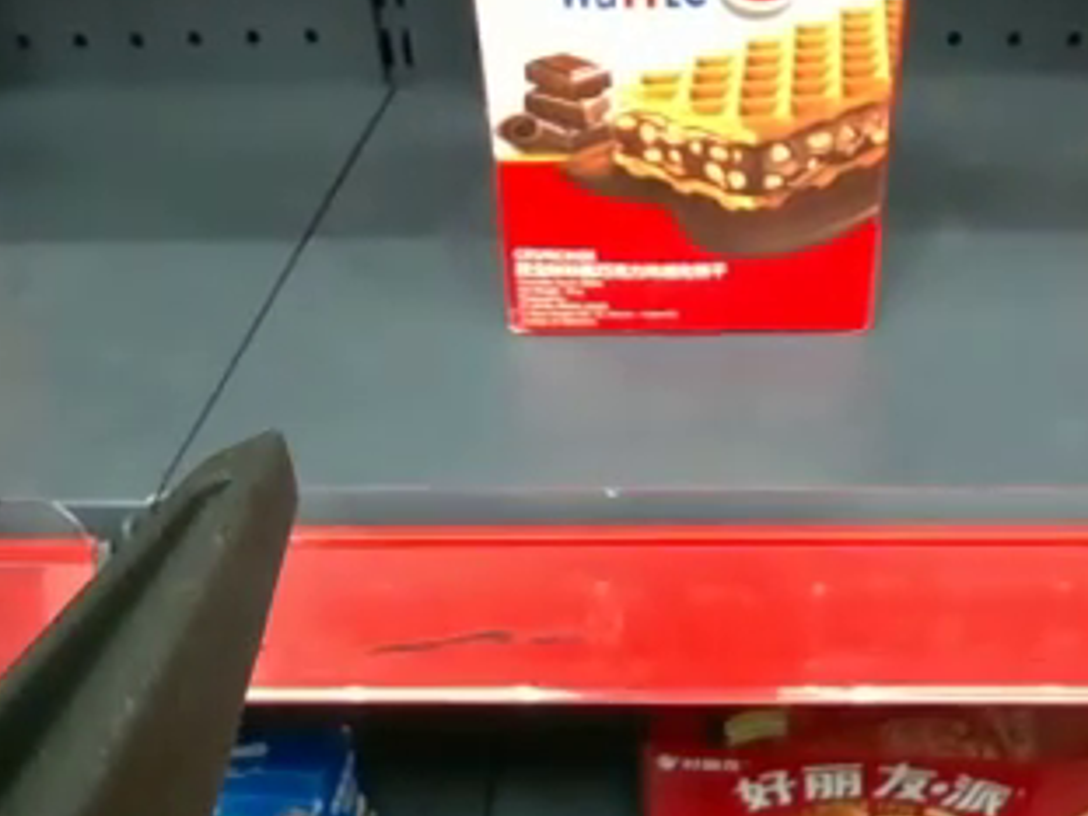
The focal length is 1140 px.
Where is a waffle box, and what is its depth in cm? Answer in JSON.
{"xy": [690, 1], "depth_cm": 25.3}
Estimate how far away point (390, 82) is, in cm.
48.1
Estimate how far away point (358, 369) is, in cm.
30.5
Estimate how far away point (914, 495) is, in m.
0.256
